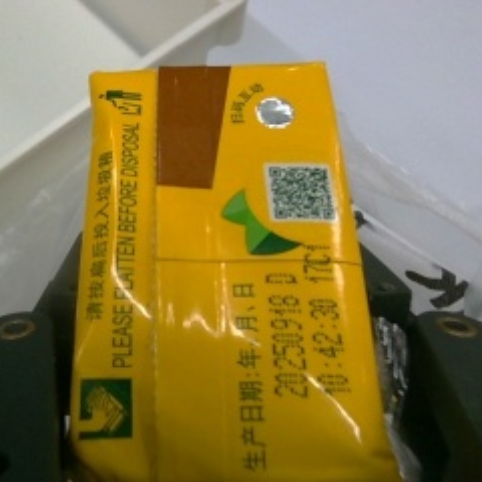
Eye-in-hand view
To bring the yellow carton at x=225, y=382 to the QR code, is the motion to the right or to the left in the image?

Right

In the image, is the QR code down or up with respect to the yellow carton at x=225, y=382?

Up

